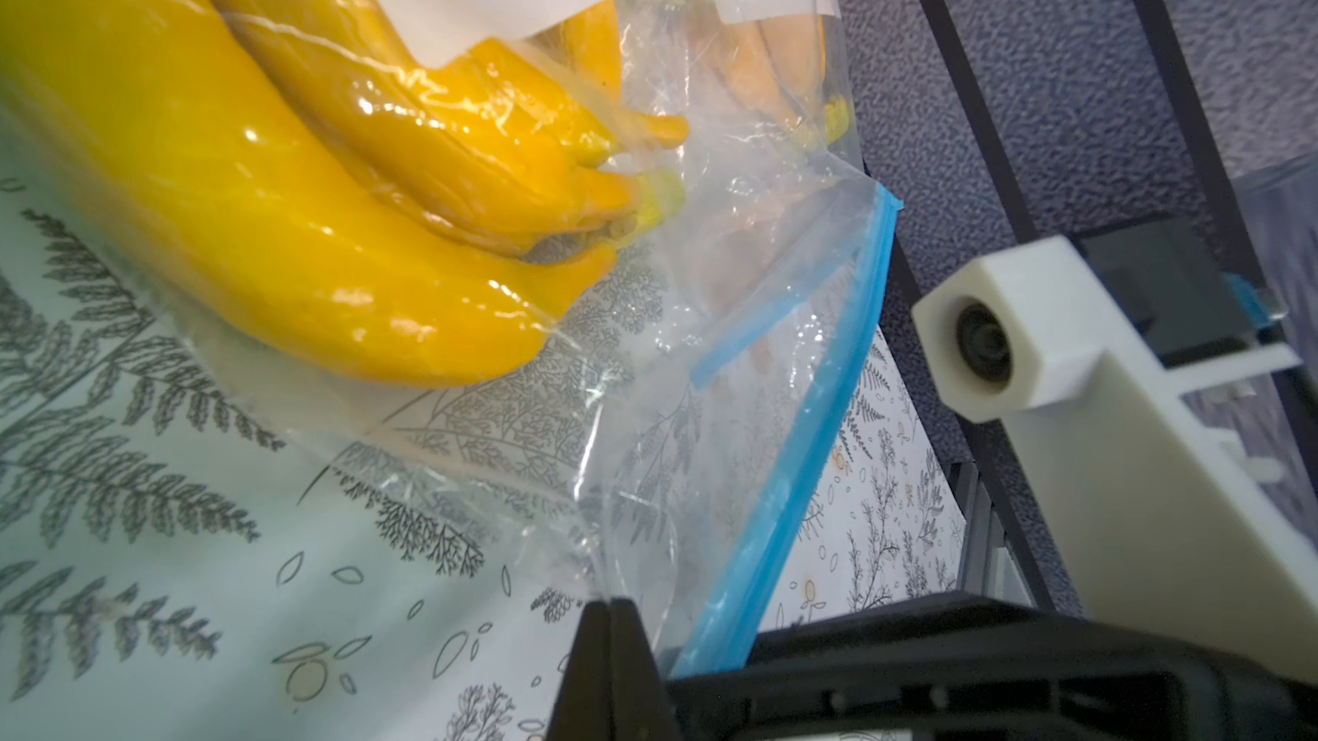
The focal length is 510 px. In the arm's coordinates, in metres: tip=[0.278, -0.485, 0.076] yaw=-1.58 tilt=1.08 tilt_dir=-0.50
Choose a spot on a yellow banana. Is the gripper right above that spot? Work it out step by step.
Yellow banana: at (68, 1)
Where the gripper would land: (464, 612)
Offset right in the picture ≈ -0.097 m
Offset up in the picture ≈ 0.079 m
Picture right, in the arm's axes = (cos(yaw), sin(yaw)) = (cos(-1.58), sin(-1.58)) = (-0.009, -1.000)
Picture up, in the arm's axes = (-sin(yaw), cos(yaw)) = (1.000, -0.009)
Move = offset right × picture right + offset up × picture up = -0.097 × (-0.009, -1.000) + 0.079 × (1.000, -0.009) = (0.080, 0.096) m
Target = tip + move = (0.278, -0.485) + (0.080, 0.096) = (0.358, -0.389) m
Distance to move = √(0.080² + 0.096²) = 0.125 m
Lined up (within 0.02 m)? 0.125 ≥ 0.02, so no
